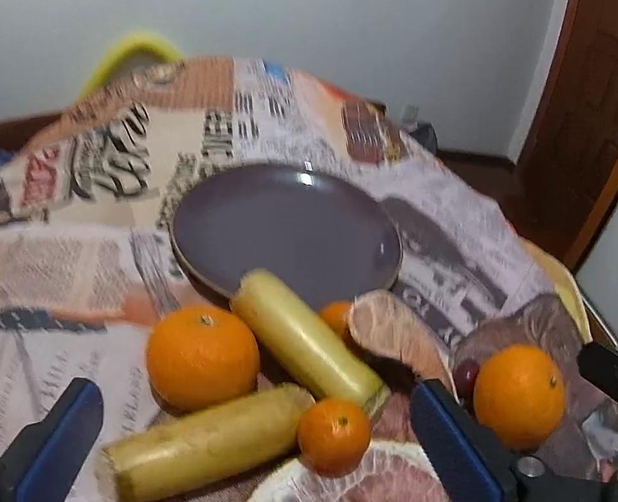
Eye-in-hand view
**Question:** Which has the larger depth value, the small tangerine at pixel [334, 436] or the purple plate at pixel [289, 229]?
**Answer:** The purple plate.

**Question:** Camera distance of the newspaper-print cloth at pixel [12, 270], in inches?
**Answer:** 9.3 inches.

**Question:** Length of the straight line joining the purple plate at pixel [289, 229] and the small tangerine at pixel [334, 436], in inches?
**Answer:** 8.5 inches.

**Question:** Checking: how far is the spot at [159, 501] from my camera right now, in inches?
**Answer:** 5.9 inches.

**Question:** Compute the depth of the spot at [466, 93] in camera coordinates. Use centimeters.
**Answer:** 187.9 centimeters.

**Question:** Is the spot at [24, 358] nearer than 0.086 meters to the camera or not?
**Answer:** No.

